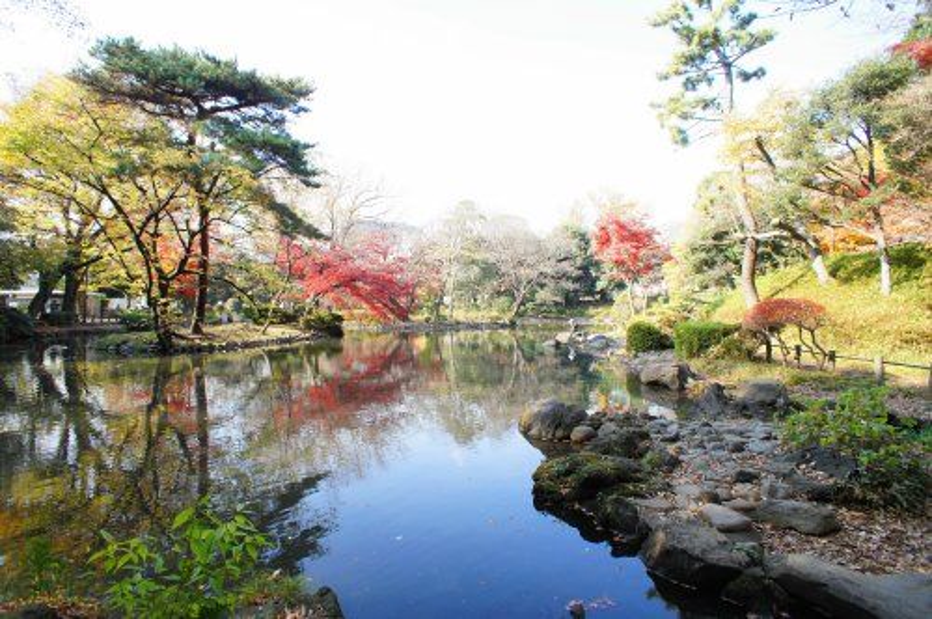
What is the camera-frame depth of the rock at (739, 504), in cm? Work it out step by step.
Opposite edges: (723, 503), (757, 506)
Actual span parallel to the image plane ≈ 31.8 cm
Apparent span = √((757 − 723)² + (506 − 503)²) = 34 px
Focal length ≈ 550 px
Depth = focal length × actual span / apparent span = 550 × 31.8 / 34 = 514.4 cm
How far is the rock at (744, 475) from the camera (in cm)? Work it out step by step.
Opposite edges: (731, 475), (760, 475)
Actual span parallel to the image plane ≈ 30.2 cm
Apparent span = 760 − 731 = 29 px
Depth = focal length × actual span / apparent span = 550 × 30.2 / 29 = 572.8 cm
